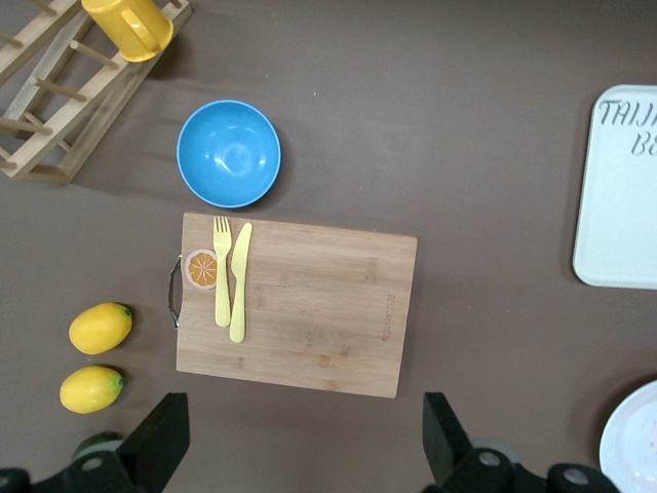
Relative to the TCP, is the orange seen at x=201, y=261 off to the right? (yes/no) No.
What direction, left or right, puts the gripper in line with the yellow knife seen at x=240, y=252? From what I can see, left.
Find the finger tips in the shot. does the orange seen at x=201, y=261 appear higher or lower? In the shot, the orange seen at x=201, y=261 appears higher than the finger tips.
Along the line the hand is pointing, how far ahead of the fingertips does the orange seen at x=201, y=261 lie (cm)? About 40.0 cm.
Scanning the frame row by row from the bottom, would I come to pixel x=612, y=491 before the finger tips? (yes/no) Yes.
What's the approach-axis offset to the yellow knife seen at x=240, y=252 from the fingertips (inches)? Approx. 15.6 in.
